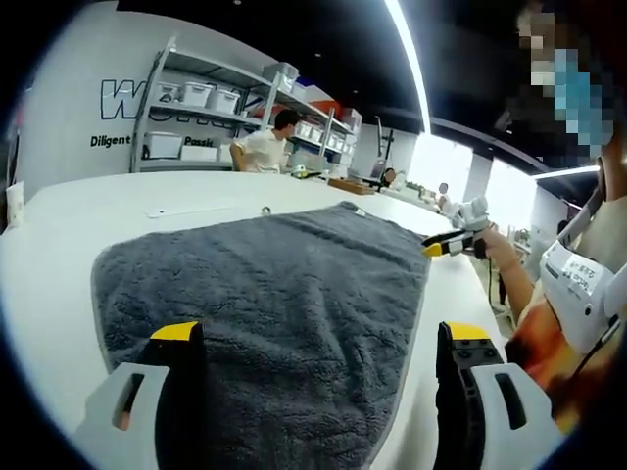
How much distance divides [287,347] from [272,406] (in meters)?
0.052

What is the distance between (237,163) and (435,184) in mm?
5310

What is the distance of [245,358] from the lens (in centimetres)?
11.7

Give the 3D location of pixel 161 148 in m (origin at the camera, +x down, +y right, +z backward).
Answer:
(-0.891, -1.622, -1.557)

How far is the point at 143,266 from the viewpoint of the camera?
0.160m

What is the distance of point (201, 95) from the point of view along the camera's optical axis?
1461mm

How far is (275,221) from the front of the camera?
39.8 cm

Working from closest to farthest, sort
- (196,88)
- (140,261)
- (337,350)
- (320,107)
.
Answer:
1. (337,350)
2. (140,261)
3. (196,88)
4. (320,107)

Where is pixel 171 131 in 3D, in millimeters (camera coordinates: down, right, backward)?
(-1252, -1778, -1835)

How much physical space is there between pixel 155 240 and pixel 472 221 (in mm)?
595

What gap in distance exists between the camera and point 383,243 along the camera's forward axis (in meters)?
0.421

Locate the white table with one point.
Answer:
(59, 226)

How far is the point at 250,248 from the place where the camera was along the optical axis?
10.68 inches

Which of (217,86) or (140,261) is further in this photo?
(217,86)

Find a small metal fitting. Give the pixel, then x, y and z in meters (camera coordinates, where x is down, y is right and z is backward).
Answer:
[265,210], at (-0.057, -0.121, -0.475)

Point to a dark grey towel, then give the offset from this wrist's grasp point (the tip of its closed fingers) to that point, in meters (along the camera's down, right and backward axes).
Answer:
[284,294], offset (0.009, -0.030, -0.075)

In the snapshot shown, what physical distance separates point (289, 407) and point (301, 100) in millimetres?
3458

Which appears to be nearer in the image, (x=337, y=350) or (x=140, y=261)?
(x=337, y=350)

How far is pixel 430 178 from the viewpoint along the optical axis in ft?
16.713

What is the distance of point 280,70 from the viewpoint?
2.193m
